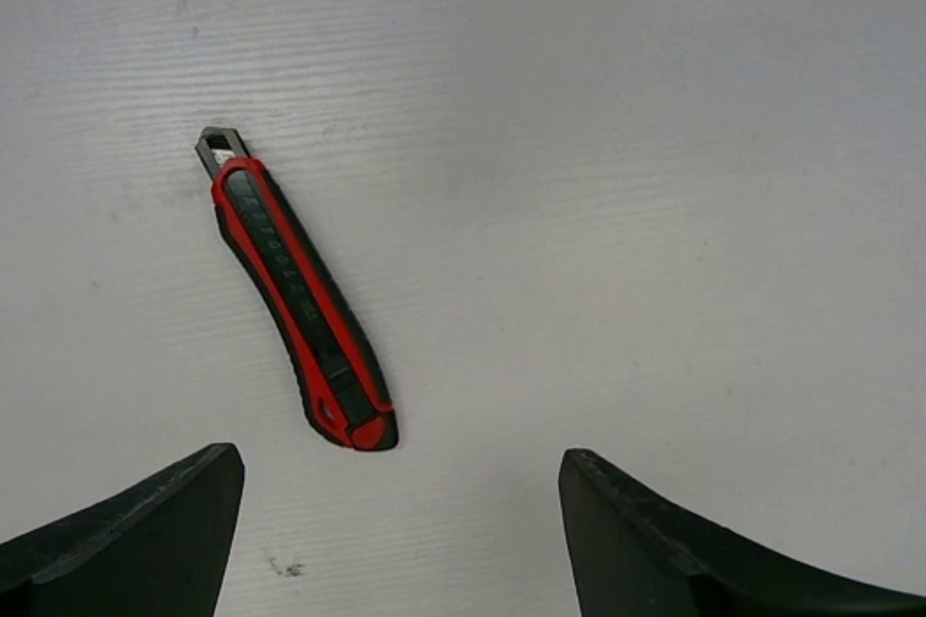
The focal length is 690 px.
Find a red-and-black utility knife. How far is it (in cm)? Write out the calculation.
Position in the image: (348, 406)
Edges: (222, 129), (370, 450)
Size in the image = sqrt((370 - 222)^2 + (450 - 129)^2) = 353 px
True size: about 15.4 cm
Distance from the camera = focal length * true size / size in the image = 690 * 15.4 / 353 = 30.1 cm
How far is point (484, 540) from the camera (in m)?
0.341
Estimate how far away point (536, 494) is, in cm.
33.9
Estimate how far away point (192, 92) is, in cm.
29.9
